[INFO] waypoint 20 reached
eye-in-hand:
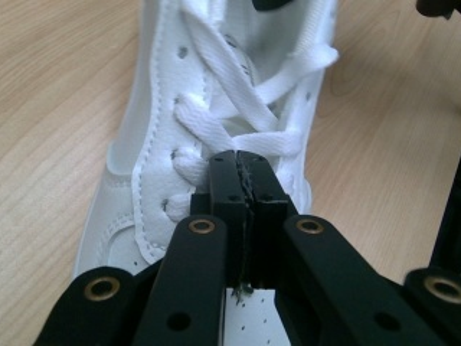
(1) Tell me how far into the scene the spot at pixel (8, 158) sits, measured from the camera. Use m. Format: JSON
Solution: {"answer_m": 0.142}
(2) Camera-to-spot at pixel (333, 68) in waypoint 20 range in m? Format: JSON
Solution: {"answer_m": 0.267}
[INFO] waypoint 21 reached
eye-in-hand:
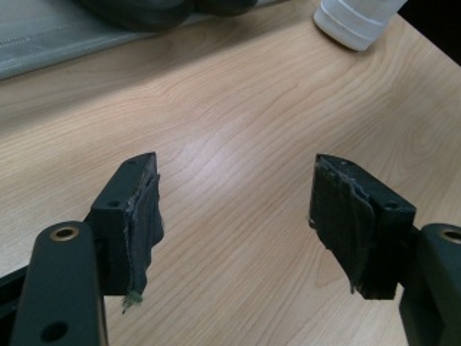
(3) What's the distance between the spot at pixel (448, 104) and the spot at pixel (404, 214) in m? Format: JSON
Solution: {"answer_m": 0.440}
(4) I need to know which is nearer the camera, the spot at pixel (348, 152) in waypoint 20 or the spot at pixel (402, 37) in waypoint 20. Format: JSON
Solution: {"answer": "spot at pixel (348, 152) in waypoint 20"}
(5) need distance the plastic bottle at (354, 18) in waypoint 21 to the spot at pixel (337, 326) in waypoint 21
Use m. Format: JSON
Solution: {"answer_m": 0.319}
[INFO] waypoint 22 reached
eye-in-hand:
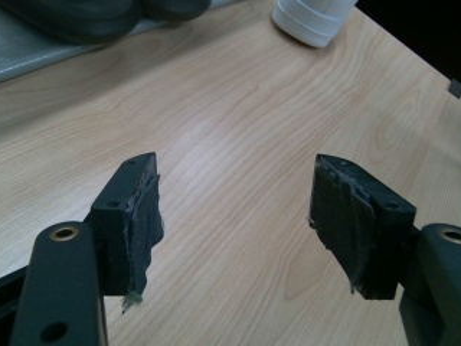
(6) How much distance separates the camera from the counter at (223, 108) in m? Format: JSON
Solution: {"answer_m": 0.272}
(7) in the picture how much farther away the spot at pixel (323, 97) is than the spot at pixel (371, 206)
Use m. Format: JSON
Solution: {"answer_m": 0.266}
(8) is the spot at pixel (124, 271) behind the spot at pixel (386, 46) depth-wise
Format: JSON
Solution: {"answer": false}
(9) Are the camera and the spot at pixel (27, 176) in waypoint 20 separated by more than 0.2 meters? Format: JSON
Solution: {"answer": false}
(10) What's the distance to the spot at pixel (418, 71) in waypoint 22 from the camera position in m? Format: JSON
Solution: {"answer_m": 0.477}
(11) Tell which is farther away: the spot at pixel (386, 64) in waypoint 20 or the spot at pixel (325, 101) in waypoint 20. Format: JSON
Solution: {"answer": "spot at pixel (386, 64) in waypoint 20"}
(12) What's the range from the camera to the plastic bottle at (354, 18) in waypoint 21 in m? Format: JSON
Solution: {"answer_m": 0.359}
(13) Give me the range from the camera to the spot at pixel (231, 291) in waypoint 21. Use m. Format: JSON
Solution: {"answer_m": 0.185}
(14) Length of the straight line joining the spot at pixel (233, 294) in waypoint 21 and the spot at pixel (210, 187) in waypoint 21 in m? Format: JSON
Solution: {"answer_m": 0.071}
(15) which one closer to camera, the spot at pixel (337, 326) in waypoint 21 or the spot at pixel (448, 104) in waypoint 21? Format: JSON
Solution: {"answer": "spot at pixel (337, 326) in waypoint 21"}
